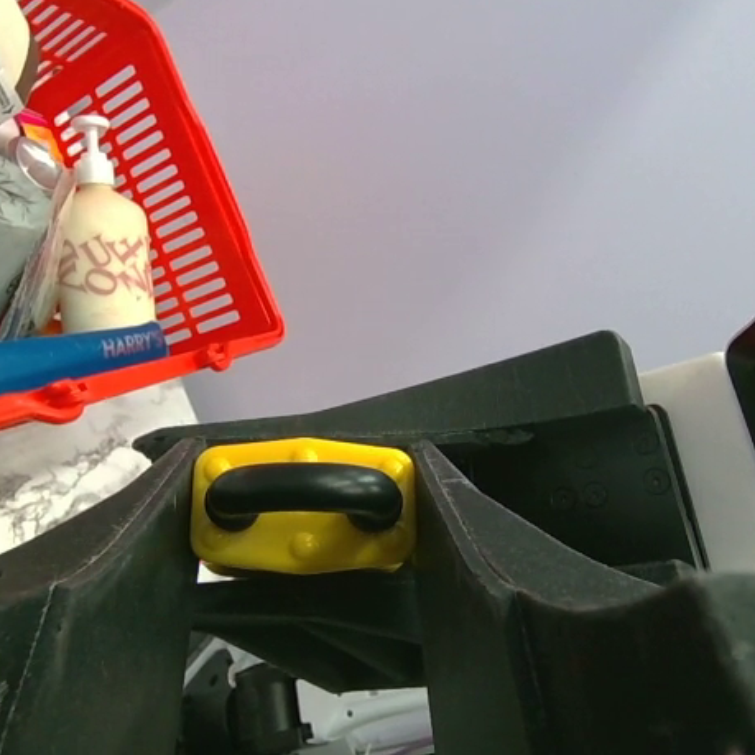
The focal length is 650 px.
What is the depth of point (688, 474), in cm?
16.6
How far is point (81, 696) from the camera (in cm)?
6.9
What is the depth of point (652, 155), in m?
0.696
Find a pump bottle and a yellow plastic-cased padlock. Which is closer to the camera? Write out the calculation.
Pump bottle: at (106, 265), depth ~ 51.7 cm
Yellow plastic-cased padlock: at (295, 543), depth ~ 12.2 cm
Comparison: 12.2 < 51.7
Answer: yellow plastic-cased padlock
